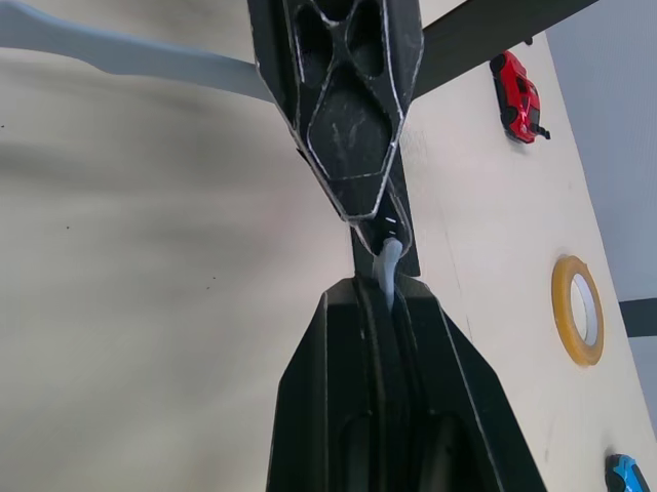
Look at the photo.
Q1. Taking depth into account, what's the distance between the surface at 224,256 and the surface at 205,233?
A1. 1.2 cm.

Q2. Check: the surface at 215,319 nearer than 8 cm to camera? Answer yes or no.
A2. No.

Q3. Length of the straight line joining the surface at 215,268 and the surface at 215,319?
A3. 2.0 cm.

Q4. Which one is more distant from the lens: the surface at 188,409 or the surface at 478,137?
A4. The surface at 478,137.

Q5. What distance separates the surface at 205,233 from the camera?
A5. 15.7 cm.

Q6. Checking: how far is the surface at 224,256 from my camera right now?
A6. 16.0 cm.

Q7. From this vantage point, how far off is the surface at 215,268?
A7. 15.7 cm.

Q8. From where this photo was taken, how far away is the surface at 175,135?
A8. 15.7 cm.

